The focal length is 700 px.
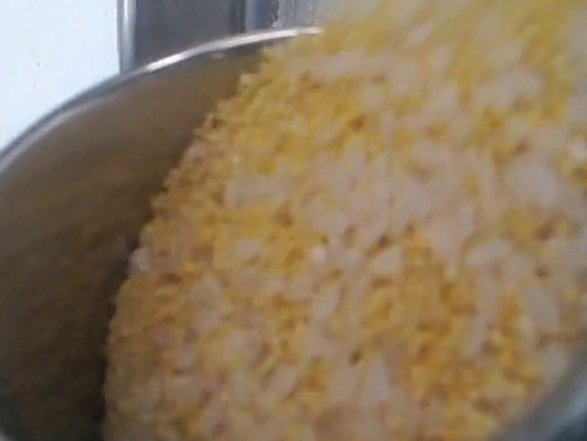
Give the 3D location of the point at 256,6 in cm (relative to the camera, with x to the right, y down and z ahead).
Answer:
(-1.1, -6.4, 20.6)

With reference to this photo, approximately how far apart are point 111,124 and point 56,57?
0.921 ft

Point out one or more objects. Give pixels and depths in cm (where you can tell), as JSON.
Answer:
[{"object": "tilted steel cup", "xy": [24, 275], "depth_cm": 10.5}, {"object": "grains", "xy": [364, 317]}]

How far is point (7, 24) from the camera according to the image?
1.348 feet

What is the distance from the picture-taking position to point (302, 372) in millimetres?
89

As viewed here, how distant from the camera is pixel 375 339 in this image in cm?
8.6

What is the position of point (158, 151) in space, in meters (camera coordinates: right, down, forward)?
(-0.023, -0.012, 0.119)

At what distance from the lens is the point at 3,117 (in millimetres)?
450

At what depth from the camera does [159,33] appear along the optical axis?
0.636 feet

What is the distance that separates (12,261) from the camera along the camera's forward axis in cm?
10.3

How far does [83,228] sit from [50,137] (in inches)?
0.60

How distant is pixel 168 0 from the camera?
0.626 feet

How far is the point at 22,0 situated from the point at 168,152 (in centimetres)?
31.6

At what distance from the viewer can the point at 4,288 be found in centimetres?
10.2

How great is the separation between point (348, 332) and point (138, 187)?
4.9 cm
